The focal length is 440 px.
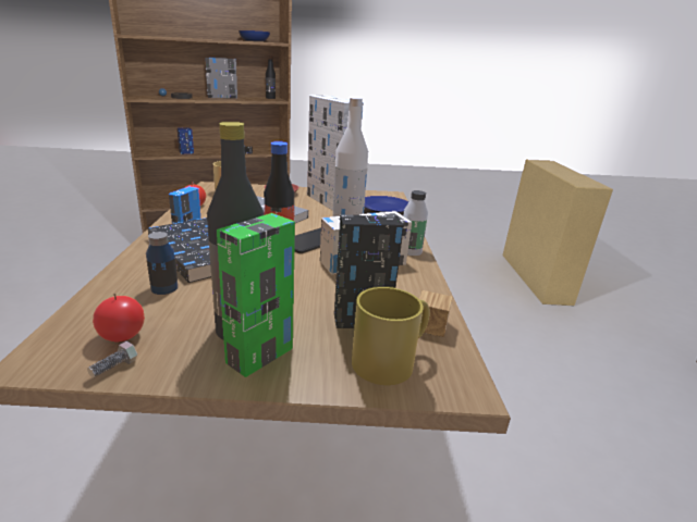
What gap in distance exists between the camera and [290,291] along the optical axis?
575mm

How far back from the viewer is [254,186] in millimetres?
1360

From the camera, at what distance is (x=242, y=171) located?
0.55 metres

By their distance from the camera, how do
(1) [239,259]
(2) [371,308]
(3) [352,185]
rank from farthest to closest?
(3) [352,185]
(2) [371,308]
(1) [239,259]

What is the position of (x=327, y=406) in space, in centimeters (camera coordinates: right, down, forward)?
(-2.6, 17.5, 52.6)

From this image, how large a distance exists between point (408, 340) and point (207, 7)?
2.47 meters

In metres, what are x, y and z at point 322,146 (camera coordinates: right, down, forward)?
(-0.071, -0.310, 1.175)

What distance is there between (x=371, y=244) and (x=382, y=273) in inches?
2.00

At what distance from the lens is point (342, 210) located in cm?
103.7

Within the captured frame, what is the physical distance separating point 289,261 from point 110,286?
392mm

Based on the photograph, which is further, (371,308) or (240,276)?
(371,308)

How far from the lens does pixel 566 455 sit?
4.838ft

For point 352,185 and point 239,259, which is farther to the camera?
point 352,185

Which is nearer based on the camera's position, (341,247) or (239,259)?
(239,259)

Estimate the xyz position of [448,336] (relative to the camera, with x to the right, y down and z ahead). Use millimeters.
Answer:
(151, 116, 680)

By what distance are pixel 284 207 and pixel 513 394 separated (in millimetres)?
1323

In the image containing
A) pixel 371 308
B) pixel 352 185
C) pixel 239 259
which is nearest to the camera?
pixel 239 259

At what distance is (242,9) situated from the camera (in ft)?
7.86

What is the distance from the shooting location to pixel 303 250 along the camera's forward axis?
918 mm

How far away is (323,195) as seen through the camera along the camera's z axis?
1217mm

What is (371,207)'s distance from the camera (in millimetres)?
1228

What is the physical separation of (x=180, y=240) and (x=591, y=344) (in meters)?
1.94

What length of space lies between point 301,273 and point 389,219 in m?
0.27
